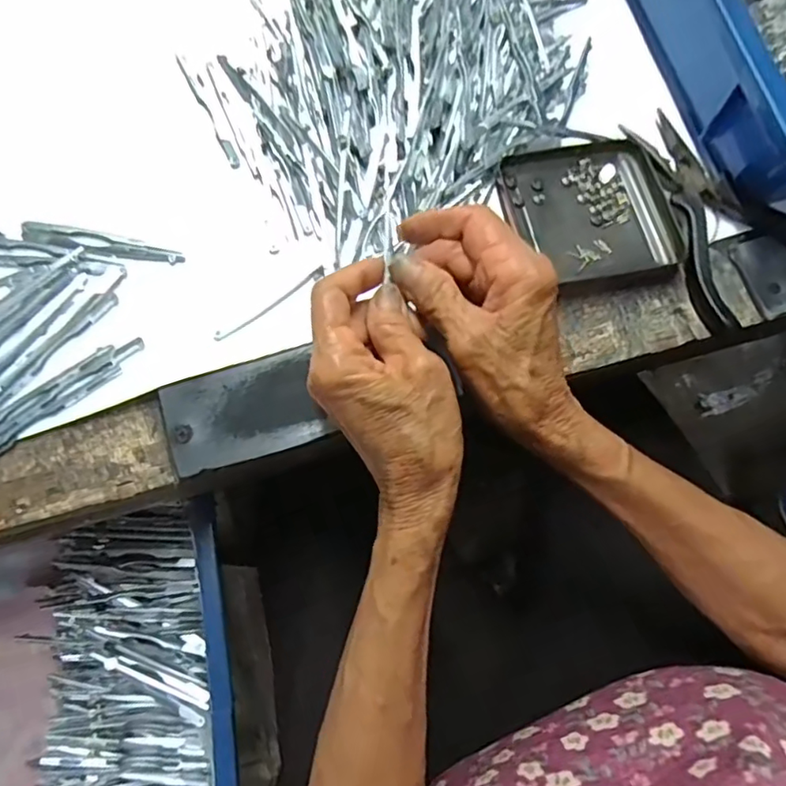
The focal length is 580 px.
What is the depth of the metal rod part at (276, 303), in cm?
34.7
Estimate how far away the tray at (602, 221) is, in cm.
36.7
